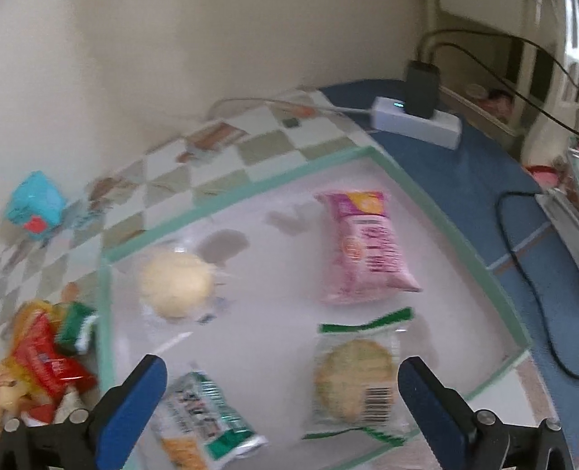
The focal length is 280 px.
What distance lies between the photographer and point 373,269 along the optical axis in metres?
0.175

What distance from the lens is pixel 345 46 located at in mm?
400

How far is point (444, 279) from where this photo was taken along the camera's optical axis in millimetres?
196

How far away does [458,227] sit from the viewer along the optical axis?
228 mm

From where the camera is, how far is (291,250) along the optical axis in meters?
0.234

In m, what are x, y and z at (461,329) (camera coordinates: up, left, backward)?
(-0.065, -0.128, -0.169)

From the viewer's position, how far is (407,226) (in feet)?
0.760

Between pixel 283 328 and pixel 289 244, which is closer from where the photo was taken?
pixel 283 328

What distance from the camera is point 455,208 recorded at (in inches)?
9.54

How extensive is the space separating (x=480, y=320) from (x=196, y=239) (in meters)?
0.257

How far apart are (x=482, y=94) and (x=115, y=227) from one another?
70.0 centimetres

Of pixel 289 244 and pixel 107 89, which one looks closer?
pixel 289 244

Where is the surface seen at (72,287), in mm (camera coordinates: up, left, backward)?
(-52, 258, -254)

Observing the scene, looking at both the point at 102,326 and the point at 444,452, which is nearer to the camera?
the point at 444,452

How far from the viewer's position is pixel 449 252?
0.671ft

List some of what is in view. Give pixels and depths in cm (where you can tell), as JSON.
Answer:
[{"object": "pink packet", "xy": [361, 246], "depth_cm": 18.3}, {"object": "green-edged cracker pack", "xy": [354, 378], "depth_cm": 13.9}, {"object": "green-and-orange packet", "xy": [202, 423], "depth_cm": 13.1}, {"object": "green-rimmed white tray", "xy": [238, 192], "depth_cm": 25.2}, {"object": "stand", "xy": [567, 230]}, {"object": "power strip", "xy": [415, 122], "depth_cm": 30.5}]

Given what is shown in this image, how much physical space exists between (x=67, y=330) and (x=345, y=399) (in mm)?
212

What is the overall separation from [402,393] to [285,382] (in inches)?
3.89
